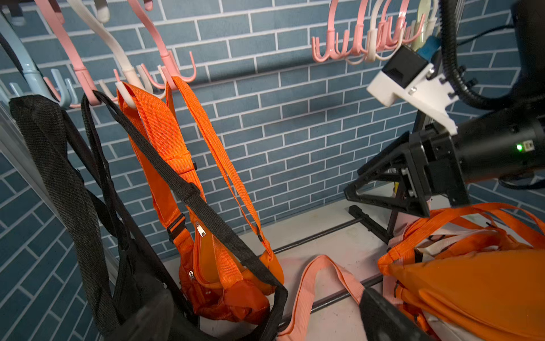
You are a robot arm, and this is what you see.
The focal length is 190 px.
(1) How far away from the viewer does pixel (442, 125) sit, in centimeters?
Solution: 18.0 centimetres
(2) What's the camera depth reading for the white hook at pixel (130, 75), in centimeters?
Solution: 24.6 centimetres
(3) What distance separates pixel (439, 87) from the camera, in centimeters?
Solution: 16.8 centimetres
